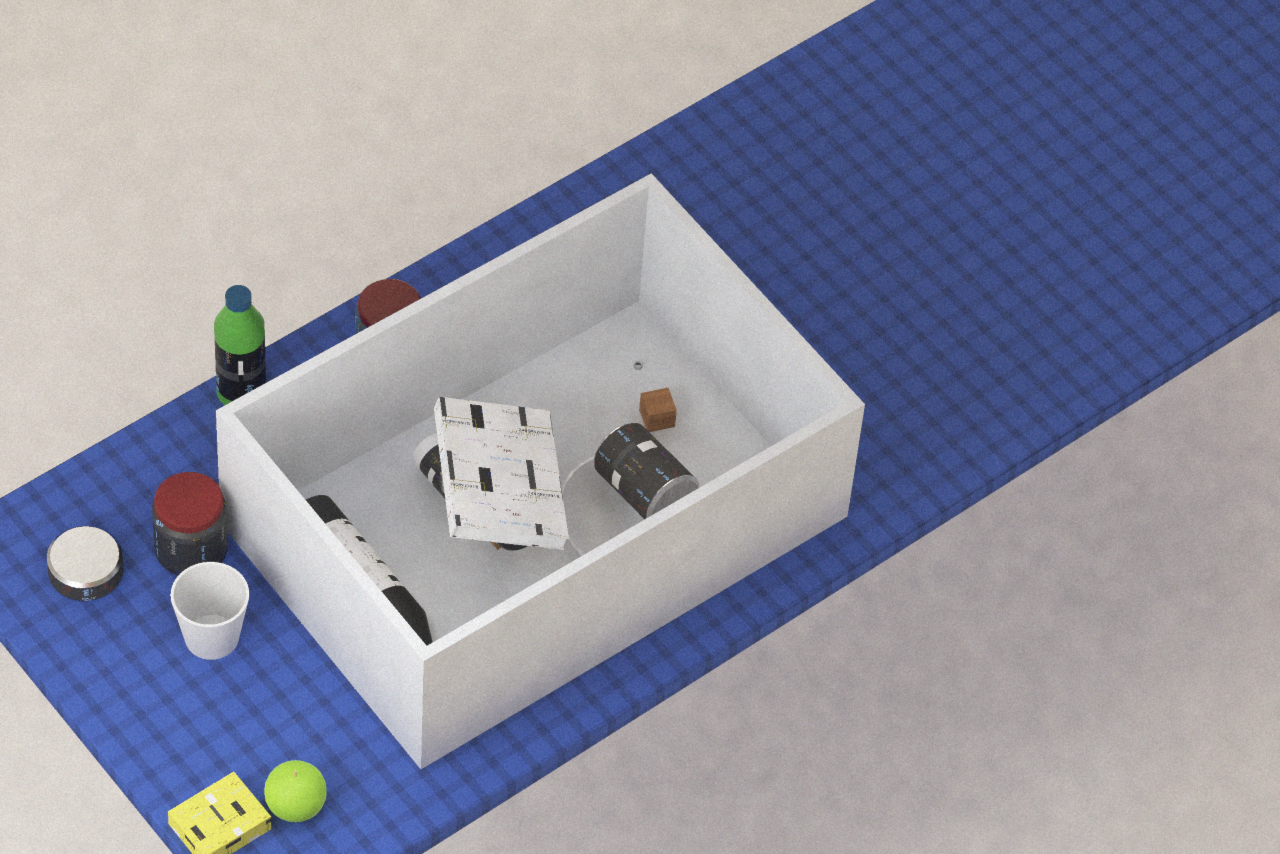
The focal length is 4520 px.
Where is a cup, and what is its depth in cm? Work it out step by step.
Pixel: (210, 608)
Opposite edges: (199, 563), (229, 653)
Span in the image = sqrt((229 - 199)^2 + (653 - 563)^2) = 95 px
Physical span: about 10.6 cm
Depth = focal length * physical span / span in the image = 4520 * 10.6 / 95 = 504.3 cm
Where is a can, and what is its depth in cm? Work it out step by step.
Pixel: (642, 469)
Opposite edges: (620, 493), (665, 448)
Span in the image = sqrt((665 - 620)^2 + (493 - 448)^2) = 64 px
Physical span: about 7.2 cm
Depth = focal length * physical span / span in the image = 4520 * 7.2 / 64 = 508.5 cm
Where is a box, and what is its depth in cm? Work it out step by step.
Pixel: (220, 818)
Opposite edges: (184, 842), (255, 798)
Span in the image = sqrt((255 - 184)^2 + (842 - 798)^2) = 84 px
Physical span: about 9.2 cm
Depth = focal length * physical span / span in the image = 4520 * 9.2 / 84 = 495.0 cm
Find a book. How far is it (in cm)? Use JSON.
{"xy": [500, 473], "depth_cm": 499.8}
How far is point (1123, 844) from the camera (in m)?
5.69
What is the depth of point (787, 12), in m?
6.47
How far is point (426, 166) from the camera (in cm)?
627.5
